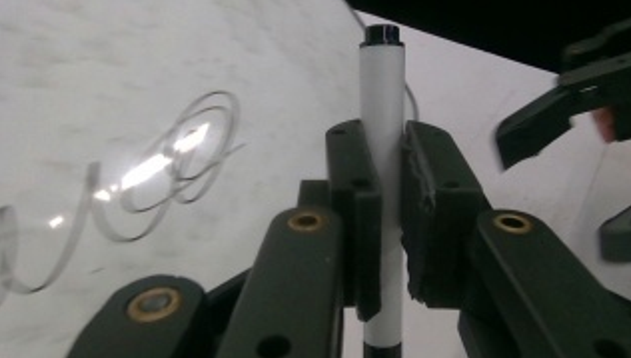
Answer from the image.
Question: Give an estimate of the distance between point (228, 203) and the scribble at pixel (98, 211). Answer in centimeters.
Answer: 5.5 cm

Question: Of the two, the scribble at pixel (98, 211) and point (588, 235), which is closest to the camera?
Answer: the scribble at pixel (98, 211)

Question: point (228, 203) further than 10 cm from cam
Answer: yes

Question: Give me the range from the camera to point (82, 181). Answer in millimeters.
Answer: 182 mm

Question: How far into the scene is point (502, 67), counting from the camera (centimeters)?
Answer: 44.4 cm

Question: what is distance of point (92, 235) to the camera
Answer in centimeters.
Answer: 17.8 cm

